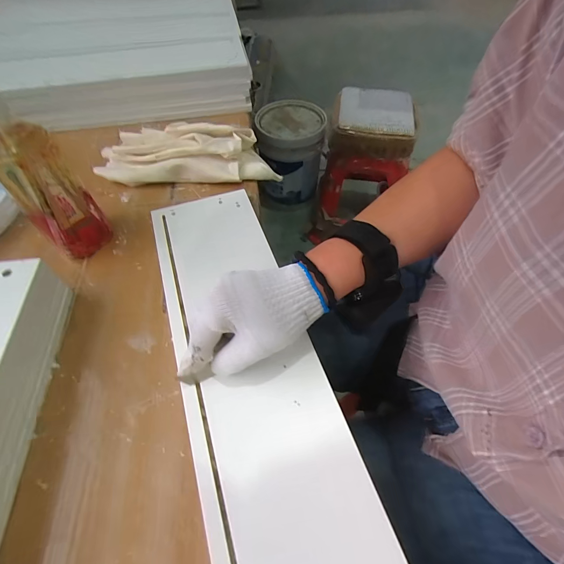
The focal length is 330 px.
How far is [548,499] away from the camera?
0.586ft

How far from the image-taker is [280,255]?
61.72 inches

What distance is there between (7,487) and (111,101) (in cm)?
56.4

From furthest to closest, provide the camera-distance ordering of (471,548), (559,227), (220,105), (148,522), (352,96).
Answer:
(352,96) → (220,105) → (471,548) → (148,522) → (559,227)

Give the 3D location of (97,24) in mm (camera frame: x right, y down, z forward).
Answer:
(-378, -527, 681)

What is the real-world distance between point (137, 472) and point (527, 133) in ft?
1.186

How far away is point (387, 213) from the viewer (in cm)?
30.5

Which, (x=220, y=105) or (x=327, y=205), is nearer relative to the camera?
(x=220, y=105)

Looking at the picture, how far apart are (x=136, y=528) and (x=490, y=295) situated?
0.995 feet

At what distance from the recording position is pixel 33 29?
705 millimetres

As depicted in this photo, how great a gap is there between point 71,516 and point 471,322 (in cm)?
33.8

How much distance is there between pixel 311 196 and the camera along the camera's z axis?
176.0 centimetres

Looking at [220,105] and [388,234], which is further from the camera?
[220,105]

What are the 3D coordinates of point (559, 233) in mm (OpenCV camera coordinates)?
(138, -24, 165)

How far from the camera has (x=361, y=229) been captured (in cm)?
29.5

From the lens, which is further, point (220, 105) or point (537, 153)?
point (220, 105)

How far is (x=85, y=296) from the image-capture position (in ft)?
1.251

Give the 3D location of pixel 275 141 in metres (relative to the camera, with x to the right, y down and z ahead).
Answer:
(-0.026, -0.587, 1.389)

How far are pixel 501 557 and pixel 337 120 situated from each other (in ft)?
3.958

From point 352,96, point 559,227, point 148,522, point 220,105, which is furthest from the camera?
point 352,96

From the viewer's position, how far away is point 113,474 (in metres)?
0.275

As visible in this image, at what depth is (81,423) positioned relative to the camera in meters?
0.300

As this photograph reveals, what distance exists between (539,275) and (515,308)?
2.5cm
